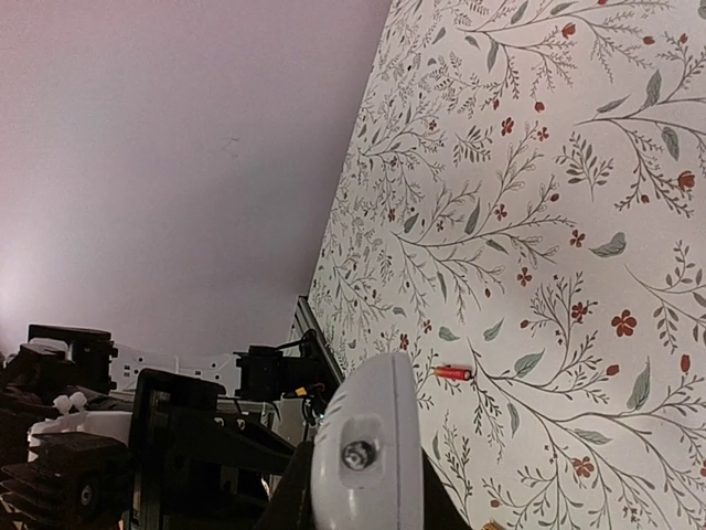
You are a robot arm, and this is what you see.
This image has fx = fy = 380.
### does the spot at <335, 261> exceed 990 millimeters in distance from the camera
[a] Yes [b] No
[b]

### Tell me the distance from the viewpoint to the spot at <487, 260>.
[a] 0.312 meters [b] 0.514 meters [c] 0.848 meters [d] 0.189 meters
[a]

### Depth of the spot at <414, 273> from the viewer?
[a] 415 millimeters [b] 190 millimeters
[a]

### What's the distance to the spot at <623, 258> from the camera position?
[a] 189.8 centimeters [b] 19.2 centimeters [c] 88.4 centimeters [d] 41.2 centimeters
[b]

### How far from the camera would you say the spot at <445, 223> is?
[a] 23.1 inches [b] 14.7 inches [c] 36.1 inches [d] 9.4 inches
[b]

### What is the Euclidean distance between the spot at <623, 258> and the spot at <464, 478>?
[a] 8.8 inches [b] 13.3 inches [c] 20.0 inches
[a]

